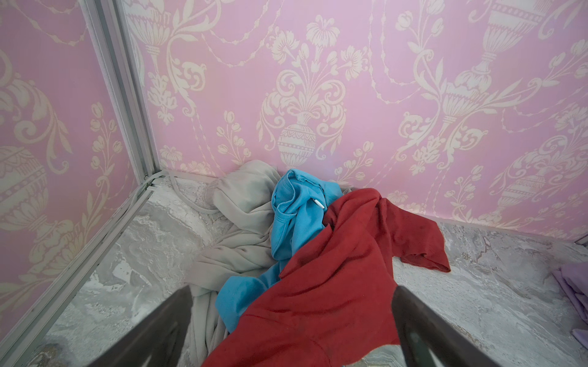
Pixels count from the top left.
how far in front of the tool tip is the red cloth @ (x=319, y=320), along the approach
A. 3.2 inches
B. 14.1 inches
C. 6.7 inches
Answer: A
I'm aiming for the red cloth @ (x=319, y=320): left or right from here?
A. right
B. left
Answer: A
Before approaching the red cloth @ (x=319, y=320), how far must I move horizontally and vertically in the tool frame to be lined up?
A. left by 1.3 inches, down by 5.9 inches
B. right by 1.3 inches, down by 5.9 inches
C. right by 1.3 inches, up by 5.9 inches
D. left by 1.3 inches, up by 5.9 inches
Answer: B
